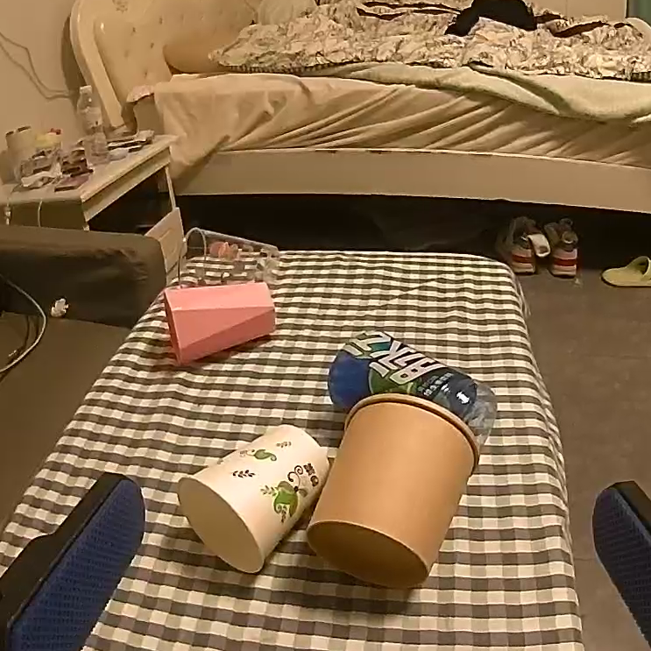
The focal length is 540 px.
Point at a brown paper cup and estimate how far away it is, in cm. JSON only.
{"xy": [407, 457], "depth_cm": 29.1}
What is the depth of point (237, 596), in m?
0.295
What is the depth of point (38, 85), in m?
1.263
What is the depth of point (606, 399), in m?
1.168
